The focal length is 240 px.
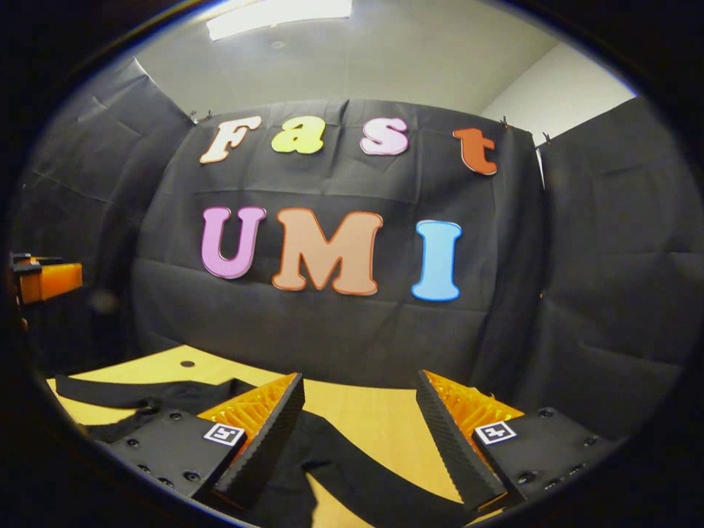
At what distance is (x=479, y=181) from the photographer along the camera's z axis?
82.3 cm

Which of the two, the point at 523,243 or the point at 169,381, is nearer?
the point at 169,381

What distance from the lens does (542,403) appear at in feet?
1.88

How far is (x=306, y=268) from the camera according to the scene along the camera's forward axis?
80.3 centimetres

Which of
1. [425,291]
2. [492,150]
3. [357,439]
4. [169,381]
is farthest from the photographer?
[492,150]

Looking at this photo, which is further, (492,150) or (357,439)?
(492,150)

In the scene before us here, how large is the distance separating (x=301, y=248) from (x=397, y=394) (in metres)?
0.64

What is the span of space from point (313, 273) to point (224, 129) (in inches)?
40.14

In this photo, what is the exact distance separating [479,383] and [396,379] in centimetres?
33.8

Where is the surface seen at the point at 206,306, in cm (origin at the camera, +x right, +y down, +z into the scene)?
(-57.3, 17.2, 81.0)

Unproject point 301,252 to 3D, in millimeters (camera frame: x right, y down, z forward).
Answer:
(-169, -47, 809)

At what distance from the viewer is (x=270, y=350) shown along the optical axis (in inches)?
30.46

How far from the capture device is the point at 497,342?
2.393 feet

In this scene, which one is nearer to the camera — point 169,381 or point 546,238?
point 169,381

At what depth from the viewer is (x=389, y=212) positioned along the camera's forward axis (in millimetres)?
818

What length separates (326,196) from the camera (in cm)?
84.3

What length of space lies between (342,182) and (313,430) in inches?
34.78

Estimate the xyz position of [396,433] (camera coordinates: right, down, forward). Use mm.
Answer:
(107, 456, 437)

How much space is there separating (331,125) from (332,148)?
0.17m

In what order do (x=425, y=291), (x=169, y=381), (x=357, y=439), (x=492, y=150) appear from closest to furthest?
(x=357, y=439)
(x=169, y=381)
(x=425, y=291)
(x=492, y=150)

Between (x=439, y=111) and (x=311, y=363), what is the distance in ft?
4.52

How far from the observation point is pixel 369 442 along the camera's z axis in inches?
15.54

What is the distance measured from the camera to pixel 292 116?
93.6 centimetres
